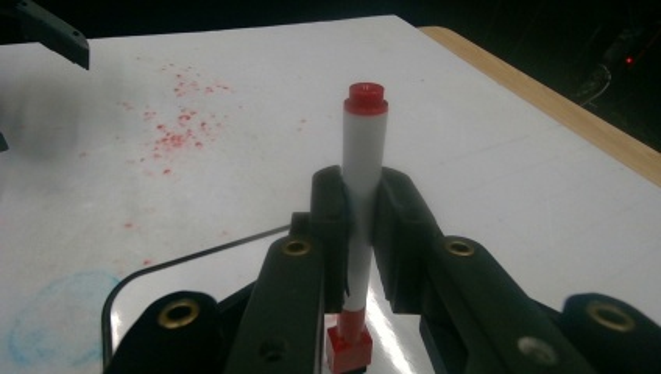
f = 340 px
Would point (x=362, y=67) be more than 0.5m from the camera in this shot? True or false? false
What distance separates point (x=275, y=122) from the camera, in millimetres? 271mm
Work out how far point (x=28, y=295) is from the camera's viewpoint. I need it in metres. 0.156m
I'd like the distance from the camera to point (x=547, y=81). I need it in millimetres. 1335mm
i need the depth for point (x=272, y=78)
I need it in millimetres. 318mm
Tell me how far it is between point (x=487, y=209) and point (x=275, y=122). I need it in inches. 6.7in
